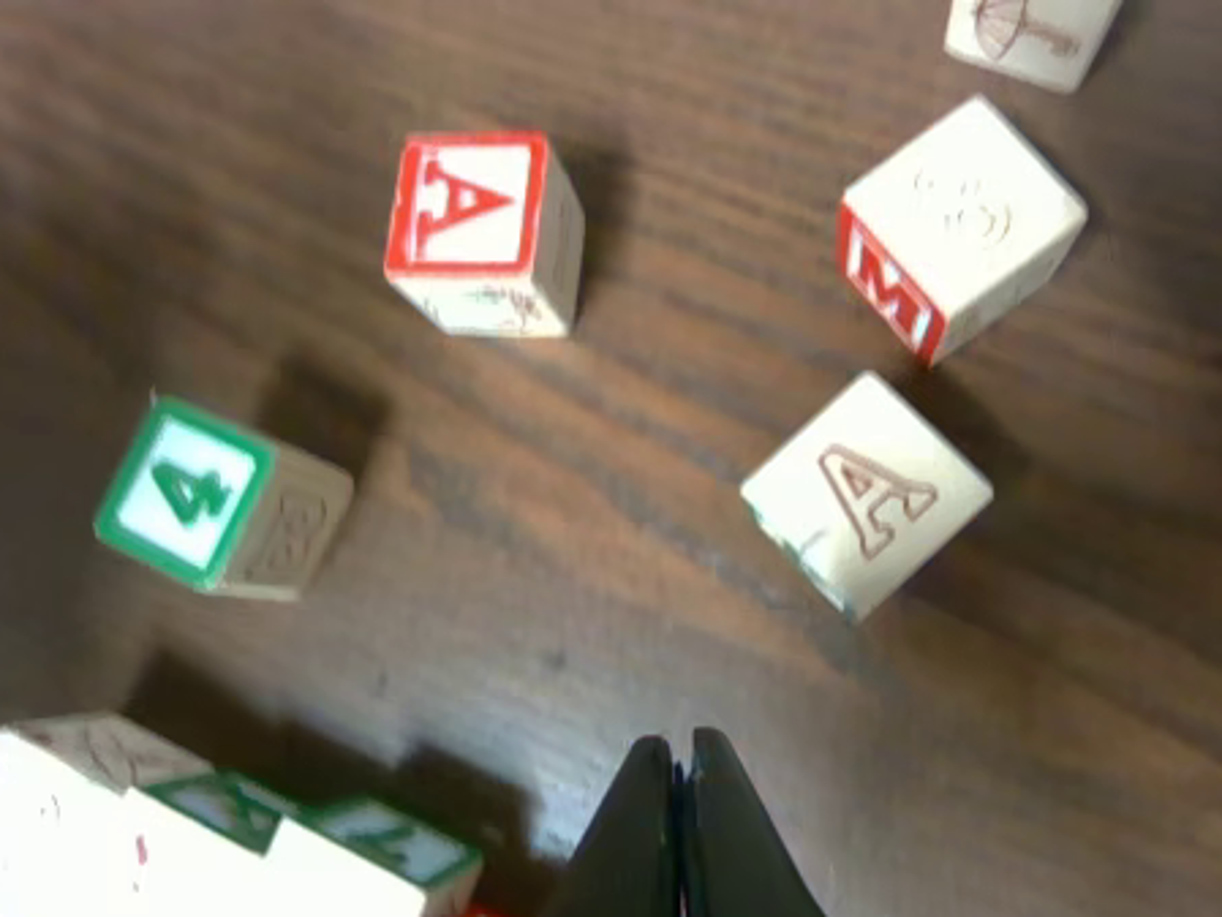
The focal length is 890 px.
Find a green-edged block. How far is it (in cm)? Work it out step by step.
Pixel: (197, 463)
Edge pixels: (148, 564), (220, 421)
Size in pixels = sqrt((220 - 148)^2 + (564 - 421)^2) = 160 px
True size: about 3.0 cm
Distance from the camera = focal length * true size / size in pixels = 890 * 3.0 / 160 = 16.7 cm
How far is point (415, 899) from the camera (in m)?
0.145
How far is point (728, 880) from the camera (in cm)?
6.3
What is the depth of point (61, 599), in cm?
19.9
